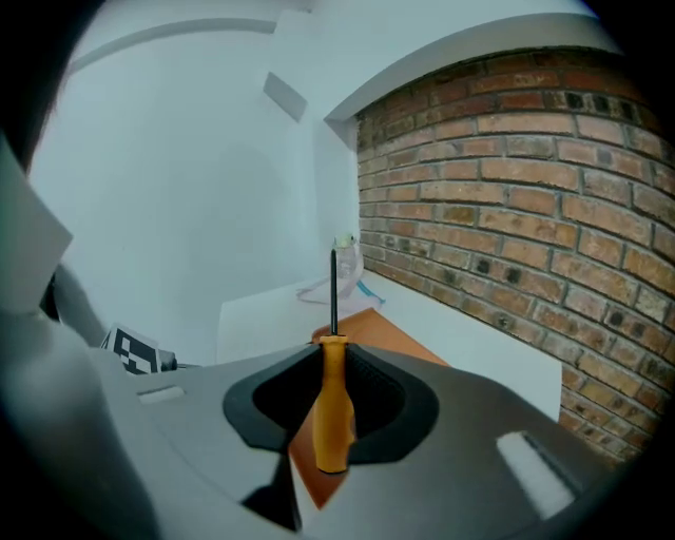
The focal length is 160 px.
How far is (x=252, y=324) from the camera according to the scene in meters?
0.39

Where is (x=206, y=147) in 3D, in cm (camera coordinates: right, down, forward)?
(-52.3, -48.1, 43.9)

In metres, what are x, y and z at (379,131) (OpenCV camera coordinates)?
(0.161, -0.502, 0.474)

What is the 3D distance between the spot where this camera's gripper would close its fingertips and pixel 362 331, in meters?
0.18

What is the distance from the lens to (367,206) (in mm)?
632

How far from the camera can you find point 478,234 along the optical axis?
1.016 ft

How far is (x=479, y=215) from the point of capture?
298 mm

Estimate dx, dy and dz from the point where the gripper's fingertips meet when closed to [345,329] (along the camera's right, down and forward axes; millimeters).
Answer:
(24, 63, 170)

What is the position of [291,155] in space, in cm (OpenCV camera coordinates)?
(-18.9, -47.3, 58.4)

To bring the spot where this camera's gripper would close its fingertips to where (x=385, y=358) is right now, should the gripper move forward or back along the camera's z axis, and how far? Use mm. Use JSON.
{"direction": "back", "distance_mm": 26}

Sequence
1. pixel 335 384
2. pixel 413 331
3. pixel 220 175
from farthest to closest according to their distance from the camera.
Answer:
pixel 220 175 → pixel 413 331 → pixel 335 384

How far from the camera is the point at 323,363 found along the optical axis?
0.10 meters

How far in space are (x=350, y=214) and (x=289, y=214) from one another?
262mm

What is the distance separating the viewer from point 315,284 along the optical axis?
0.60 meters

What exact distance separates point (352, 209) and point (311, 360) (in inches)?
26.21

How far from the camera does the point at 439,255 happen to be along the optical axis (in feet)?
1.37

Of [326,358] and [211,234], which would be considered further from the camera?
[211,234]

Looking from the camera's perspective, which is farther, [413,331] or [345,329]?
[413,331]

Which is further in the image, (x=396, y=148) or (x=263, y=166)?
(x=263, y=166)

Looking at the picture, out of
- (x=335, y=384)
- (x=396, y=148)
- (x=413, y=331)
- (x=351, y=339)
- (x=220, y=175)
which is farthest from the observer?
(x=220, y=175)

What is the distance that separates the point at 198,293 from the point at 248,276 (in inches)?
8.83

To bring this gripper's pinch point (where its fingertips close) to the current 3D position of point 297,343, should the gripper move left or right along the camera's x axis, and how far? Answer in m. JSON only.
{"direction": "left", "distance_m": 0.079}

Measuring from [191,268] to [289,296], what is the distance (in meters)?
0.43

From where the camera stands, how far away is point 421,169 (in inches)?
15.57

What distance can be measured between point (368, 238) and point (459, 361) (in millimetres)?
540

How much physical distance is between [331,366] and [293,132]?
82.0 centimetres

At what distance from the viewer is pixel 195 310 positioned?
20.34 inches
